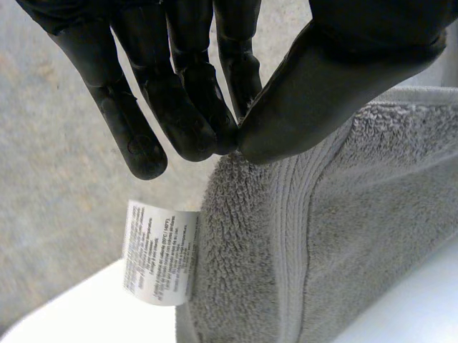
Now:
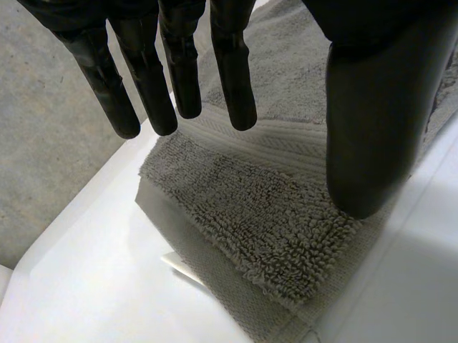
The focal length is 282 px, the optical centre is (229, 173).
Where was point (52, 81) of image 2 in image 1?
[104, 188]
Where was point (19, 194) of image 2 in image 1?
[35, 271]
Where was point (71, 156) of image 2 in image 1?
[91, 249]
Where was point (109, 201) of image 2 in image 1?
[116, 325]
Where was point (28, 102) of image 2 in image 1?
[79, 200]
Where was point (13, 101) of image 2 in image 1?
[68, 196]
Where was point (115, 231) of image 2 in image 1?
out of view
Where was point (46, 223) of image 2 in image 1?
[45, 301]
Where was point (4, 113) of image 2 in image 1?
[57, 204]
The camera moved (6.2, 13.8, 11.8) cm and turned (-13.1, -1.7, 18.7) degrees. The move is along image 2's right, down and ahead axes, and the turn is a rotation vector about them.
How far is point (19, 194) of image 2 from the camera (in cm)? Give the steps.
In image 1: (35, 271)
Lens distortion: small
Corrected for the turn = (35, 271) rotated by (13.1, 1.7, -18.7) degrees = (88, 253)
Parallax in x = 88 - 19 = 69 px
Pixels from centre = 88 - 229 = -141 px
Depth = (focal length * move right - pixels from centre * move ahead) / parallax = (282 * 6.2 - (-141) * 11.8) / 69 = (1748.4 - (-1663.8)) / 69 = 3412.2 / 69 = 49.5 cm
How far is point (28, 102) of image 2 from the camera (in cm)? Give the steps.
In image 1: (79, 200)
Lens distortion: small
Corrected for the turn = (79, 200) rotated by (13.1, 1.7, -18.7) degrees = (97, 181)
Parallax in y = 181 - 102 = 79 px
Pixels from centre = 181 - 173 = 8 px
Depth = (focal length * move down - pixels from centre * move ahead) / parallax = (282 * 13.8 - 8 * 11.8) / 79 = (3891.6 - 94.4) / 79 = 3797.2 / 79 = 48.1 cm
